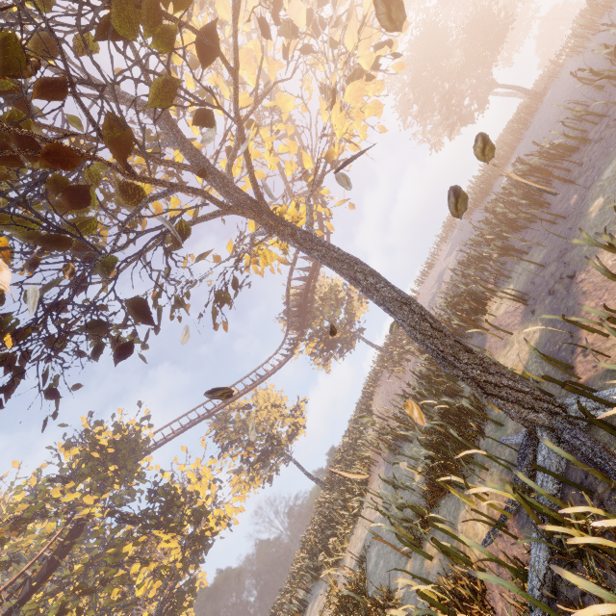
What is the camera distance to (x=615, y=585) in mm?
3029

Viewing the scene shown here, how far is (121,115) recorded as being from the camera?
3082 millimetres

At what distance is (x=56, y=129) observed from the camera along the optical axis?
3.86 meters

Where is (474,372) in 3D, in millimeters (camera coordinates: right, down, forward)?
(2384, 919, 4422)

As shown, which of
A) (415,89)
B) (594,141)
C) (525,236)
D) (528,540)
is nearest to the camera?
(528,540)

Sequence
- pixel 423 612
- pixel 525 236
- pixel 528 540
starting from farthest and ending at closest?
pixel 525 236 → pixel 423 612 → pixel 528 540

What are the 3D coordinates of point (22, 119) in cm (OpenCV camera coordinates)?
(-238, -157, 257)

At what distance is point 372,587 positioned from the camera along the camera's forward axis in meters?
8.80

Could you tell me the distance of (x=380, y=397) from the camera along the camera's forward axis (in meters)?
25.9

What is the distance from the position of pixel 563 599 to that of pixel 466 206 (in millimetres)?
4524

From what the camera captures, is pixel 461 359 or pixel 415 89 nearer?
pixel 461 359

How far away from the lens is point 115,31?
9.47ft

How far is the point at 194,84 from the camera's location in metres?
9.12

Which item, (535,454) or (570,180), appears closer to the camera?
(535,454)

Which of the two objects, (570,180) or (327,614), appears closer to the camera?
(570,180)

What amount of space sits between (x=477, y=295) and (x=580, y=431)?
829 cm

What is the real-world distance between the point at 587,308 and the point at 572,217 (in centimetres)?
553

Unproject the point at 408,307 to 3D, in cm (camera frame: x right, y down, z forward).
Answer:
(149, -1, 457)

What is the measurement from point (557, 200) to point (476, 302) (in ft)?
13.2

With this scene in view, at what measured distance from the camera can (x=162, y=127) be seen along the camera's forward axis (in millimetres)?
5414

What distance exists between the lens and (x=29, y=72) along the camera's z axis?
9.63 ft

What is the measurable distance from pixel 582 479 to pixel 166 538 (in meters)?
20.5

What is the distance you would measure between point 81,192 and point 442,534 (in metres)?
8.99
